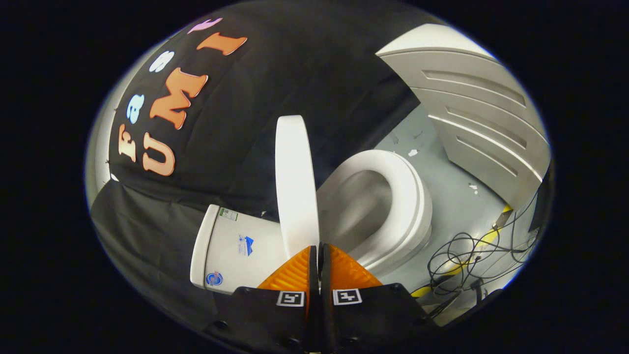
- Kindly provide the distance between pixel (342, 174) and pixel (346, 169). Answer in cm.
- About 2.1 centimeters.
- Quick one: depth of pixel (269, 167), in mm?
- It's 1057 millimeters away.
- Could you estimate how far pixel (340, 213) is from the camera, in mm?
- I'd estimate 515 millimeters.
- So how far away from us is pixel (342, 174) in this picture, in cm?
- It's 48.4 centimeters away.
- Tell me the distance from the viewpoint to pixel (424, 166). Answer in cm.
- I'd estimate 68.5 centimeters.
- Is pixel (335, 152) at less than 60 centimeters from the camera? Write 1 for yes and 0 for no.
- 0
